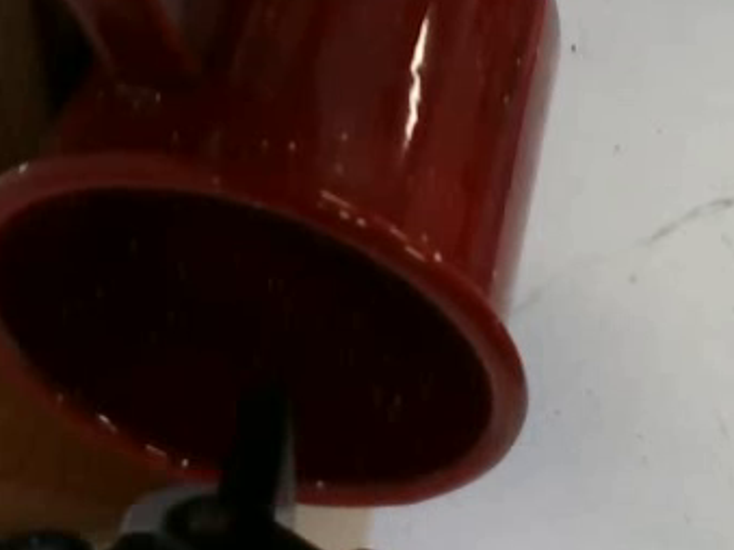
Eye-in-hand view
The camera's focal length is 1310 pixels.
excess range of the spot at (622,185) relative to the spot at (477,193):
14 cm
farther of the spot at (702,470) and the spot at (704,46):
the spot at (704,46)
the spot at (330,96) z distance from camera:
20 cm
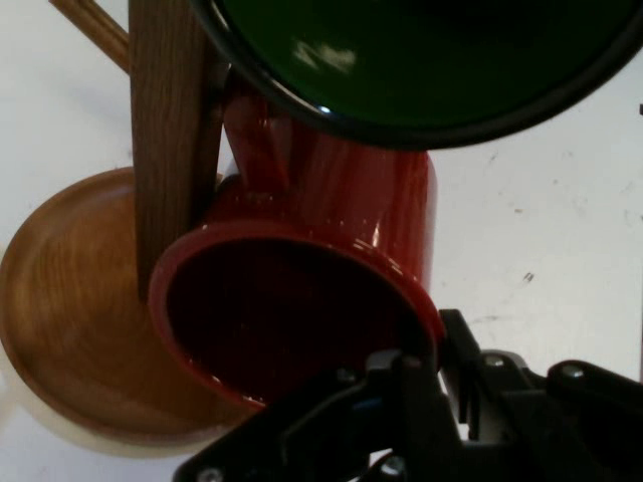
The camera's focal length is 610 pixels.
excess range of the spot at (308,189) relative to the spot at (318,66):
4 cm
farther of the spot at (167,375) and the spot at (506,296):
the spot at (506,296)
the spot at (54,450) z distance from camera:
26 cm
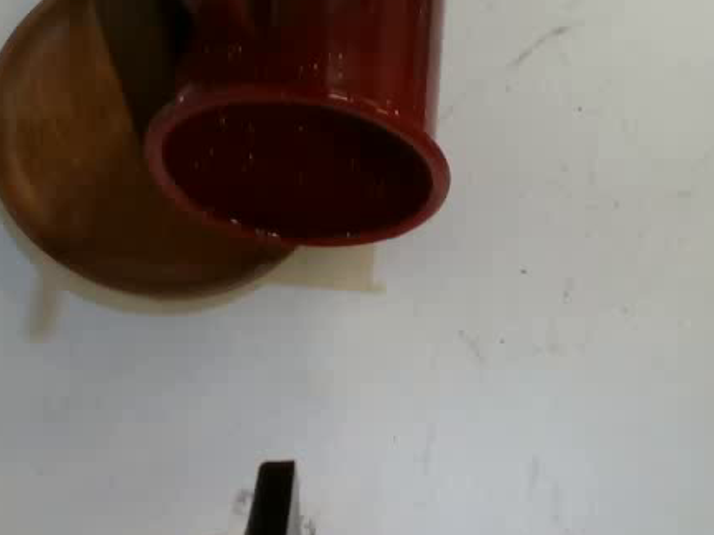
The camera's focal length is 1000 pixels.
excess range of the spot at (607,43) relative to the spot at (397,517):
6 cm
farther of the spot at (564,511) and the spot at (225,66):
the spot at (564,511)
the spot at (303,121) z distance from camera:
38 cm
